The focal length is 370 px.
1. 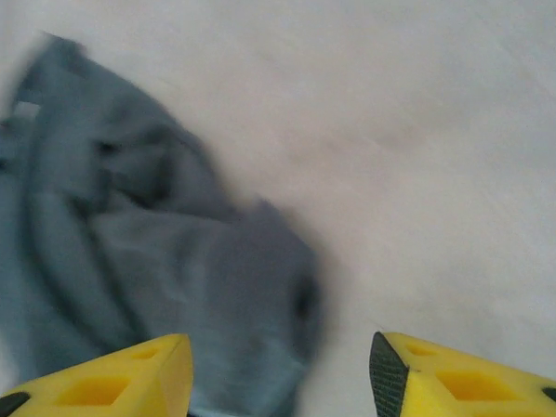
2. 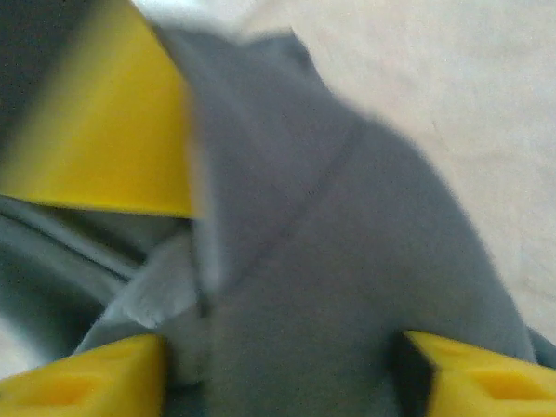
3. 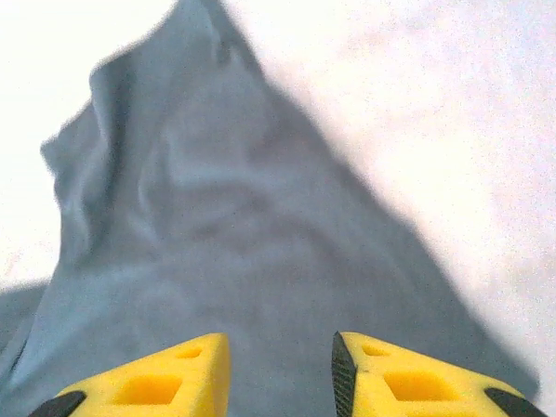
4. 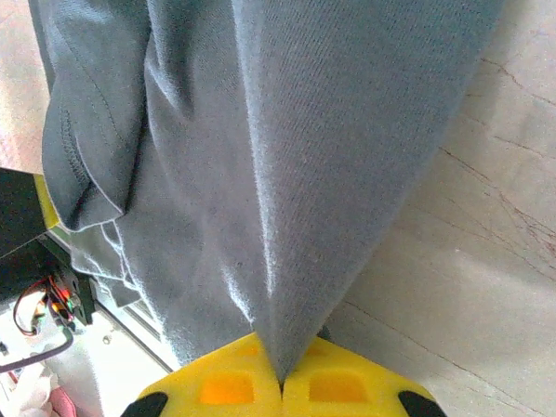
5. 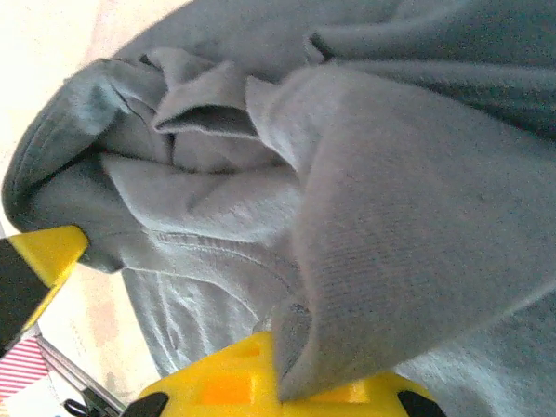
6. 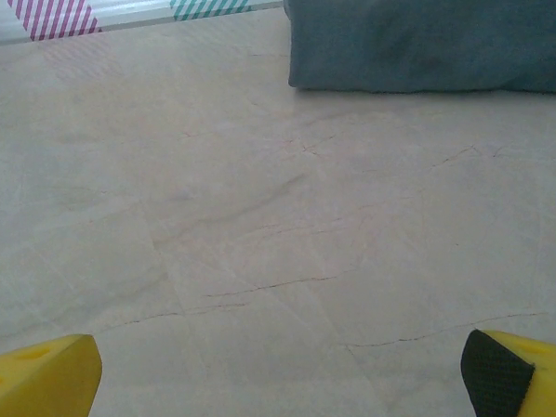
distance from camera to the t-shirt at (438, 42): 23.1 centimeters
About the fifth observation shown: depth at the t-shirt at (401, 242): 7.0 centimeters
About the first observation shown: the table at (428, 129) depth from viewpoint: 23.1 centimeters
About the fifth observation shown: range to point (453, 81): 9.2 centimeters
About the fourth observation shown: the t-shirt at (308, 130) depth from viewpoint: 8.0 centimeters
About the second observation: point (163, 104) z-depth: 6.0 centimeters
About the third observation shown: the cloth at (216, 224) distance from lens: 25.4 centimeters
